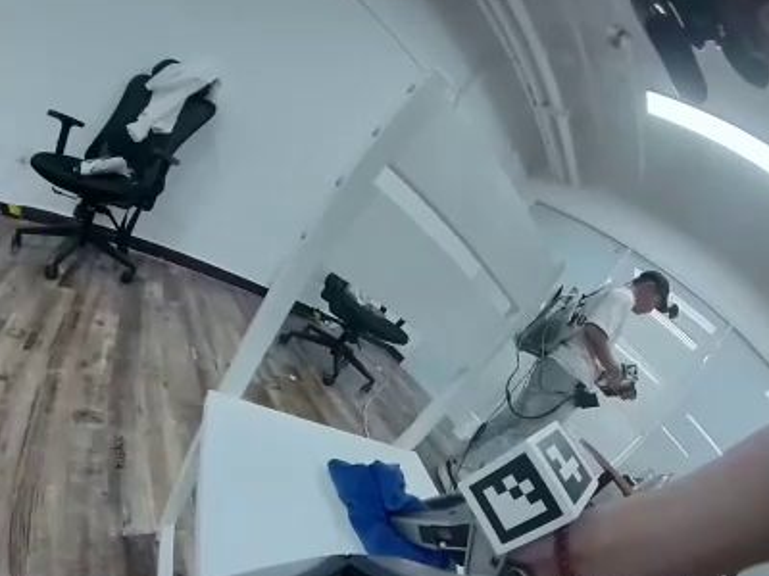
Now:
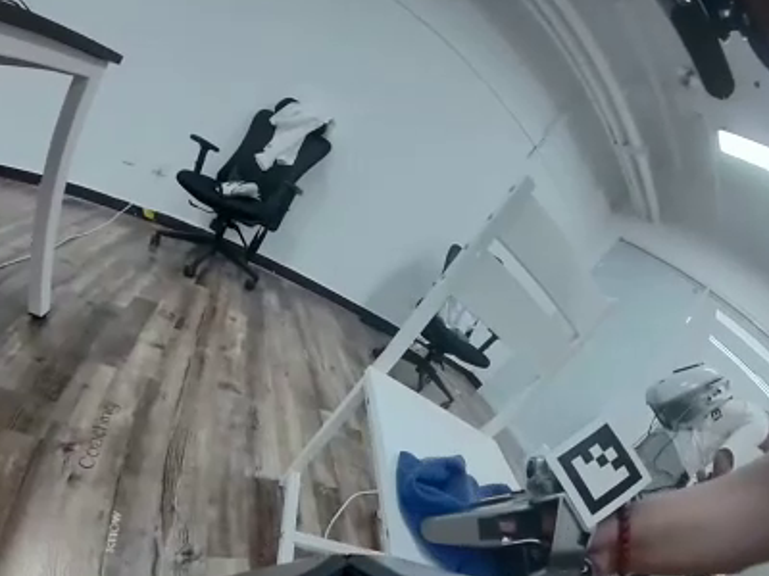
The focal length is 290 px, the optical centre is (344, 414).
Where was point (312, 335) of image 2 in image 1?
[204, 327]
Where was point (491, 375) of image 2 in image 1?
[411, 350]
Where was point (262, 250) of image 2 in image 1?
[139, 233]
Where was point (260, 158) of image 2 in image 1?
[133, 128]
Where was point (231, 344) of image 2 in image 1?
[94, 357]
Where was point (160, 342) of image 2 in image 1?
[3, 372]
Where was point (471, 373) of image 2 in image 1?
[393, 348]
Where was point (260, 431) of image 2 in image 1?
[128, 469]
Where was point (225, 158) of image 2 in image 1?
[94, 133]
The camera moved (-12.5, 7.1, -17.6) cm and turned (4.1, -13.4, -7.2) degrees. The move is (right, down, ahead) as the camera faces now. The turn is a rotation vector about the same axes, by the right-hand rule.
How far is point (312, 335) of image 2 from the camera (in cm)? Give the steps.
In image 1: (204, 327)
Lens distortion: too large to triangulate
Estimated depth: about 161.8 cm
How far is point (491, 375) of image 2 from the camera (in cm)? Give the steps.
In image 1: (411, 350)
Lens distortion: too large to triangulate
Estimated depth: about 316.8 cm
